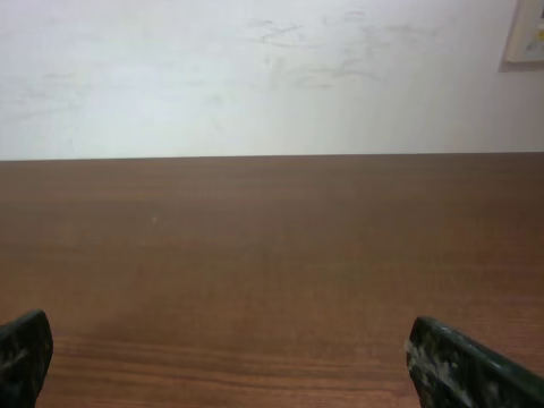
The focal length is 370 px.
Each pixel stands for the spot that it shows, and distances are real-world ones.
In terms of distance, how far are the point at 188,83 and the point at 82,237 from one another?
28.8 cm

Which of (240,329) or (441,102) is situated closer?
(240,329)

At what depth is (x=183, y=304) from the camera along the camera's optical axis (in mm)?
331

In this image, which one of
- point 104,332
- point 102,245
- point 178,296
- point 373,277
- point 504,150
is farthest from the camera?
point 504,150

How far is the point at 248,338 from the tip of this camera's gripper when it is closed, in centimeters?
22.0

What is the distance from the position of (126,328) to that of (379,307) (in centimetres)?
22.0

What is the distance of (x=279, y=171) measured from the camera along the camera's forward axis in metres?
0.574

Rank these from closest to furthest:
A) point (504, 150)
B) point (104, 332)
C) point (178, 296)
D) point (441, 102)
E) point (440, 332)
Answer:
point (440, 332), point (104, 332), point (178, 296), point (441, 102), point (504, 150)

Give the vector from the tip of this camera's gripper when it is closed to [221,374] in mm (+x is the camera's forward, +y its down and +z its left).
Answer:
(177, 92, 27)

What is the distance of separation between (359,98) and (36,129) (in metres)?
0.543

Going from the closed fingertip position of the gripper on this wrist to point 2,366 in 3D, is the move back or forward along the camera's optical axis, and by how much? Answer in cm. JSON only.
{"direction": "back", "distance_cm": 2.5}

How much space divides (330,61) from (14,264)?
49.4cm

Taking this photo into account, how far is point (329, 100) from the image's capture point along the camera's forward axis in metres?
0.582

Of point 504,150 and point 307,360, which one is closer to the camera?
point 307,360

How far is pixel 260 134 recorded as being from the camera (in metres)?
0.608

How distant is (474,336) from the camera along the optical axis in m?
0.309

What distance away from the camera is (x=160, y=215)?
462 mm

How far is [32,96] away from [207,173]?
1.069ft

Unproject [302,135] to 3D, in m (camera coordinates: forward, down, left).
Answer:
(0.610, -0.112, -0.047)

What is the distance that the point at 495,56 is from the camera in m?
0.554

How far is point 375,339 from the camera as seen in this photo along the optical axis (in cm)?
30.4

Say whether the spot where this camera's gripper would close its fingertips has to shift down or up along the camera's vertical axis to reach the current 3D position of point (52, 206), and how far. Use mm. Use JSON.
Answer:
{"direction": "up", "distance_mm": 30}

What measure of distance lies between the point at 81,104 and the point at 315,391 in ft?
1.818

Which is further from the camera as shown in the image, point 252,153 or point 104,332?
point 252,153

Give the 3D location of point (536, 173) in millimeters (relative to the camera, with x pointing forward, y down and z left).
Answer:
(560, -43, -372)

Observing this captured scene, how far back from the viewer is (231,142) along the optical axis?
61.4 centimetres

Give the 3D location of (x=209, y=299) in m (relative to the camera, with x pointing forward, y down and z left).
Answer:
(0.338, 0.089, 0.059)
